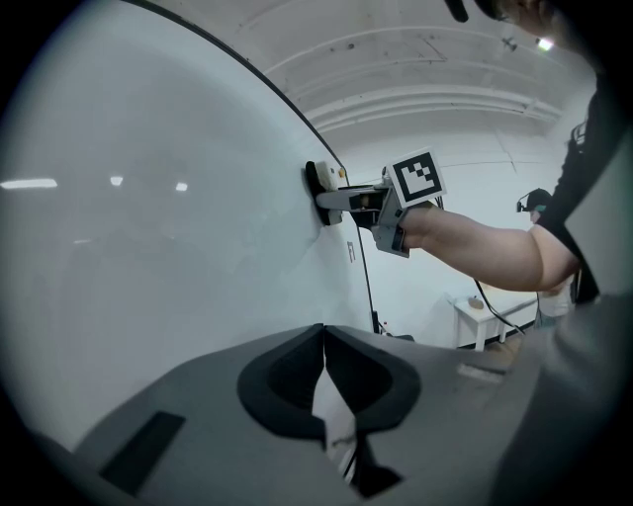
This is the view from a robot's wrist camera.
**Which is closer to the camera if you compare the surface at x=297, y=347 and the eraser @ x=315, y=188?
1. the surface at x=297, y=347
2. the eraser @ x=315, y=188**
1. the surface at x=297, y=347

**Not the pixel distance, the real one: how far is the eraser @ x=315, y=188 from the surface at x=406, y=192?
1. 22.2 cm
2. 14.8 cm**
2. 14.8 cm

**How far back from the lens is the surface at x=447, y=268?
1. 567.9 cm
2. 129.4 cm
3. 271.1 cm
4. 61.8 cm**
2. 129.4 cm

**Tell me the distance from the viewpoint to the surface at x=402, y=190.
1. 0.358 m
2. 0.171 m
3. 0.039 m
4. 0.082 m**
2. 0.171 m

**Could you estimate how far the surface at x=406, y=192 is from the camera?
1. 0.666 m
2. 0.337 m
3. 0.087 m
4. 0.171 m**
4. 0.171 m

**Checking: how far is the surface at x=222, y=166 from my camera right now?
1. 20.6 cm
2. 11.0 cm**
2. 11.0 cm

